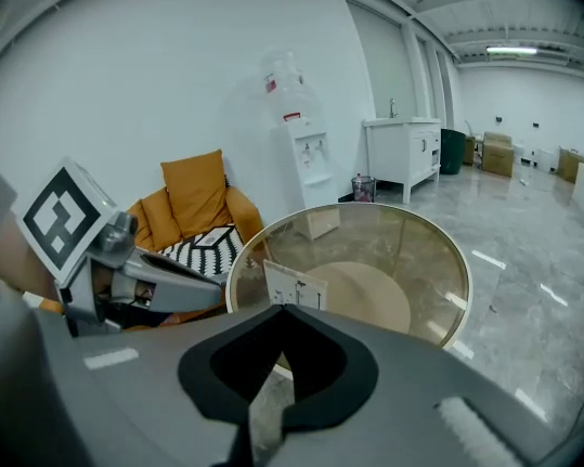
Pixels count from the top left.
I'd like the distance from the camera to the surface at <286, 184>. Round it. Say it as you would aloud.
one hundred sixteen centimetres

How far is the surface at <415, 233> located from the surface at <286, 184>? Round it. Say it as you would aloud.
ninety centimetres

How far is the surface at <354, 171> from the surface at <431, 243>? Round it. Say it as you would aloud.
one hundred thirty-five centimetres

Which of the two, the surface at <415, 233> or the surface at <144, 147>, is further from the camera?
the surface at <144, 147>

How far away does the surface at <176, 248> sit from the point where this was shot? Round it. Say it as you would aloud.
seventy-three centimetres

